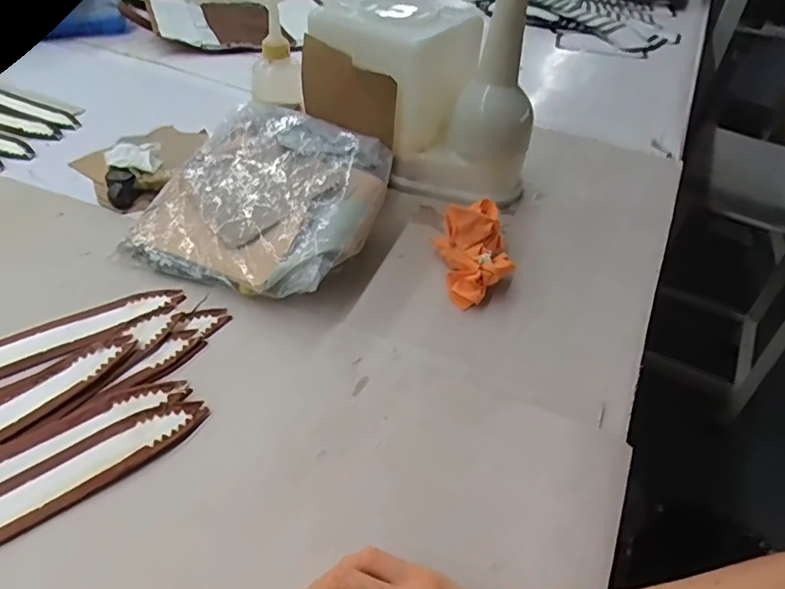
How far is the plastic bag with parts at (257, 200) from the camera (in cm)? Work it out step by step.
Edges: (172, 177), (364, 244)
Physical size ≈ 19.8 cm
Size in the image = √((364 - 172)² + (244 - 177)²) = 203 px
Focal length ≈ 560 px
Distance = focal length × physical size / size in the image = 560 × 19.8 / 203 = 54.6 cm
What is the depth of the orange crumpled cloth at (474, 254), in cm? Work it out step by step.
Edges: (450, 205), (480, 303)
Physical size ≈ 9.3 cm
Size in the image = √((480 - 450)² + (303 - 205)²) = 102 px
Distance = focal length × physical size / size in the image = 560 × 9.3 / 102 = 51.1 cm
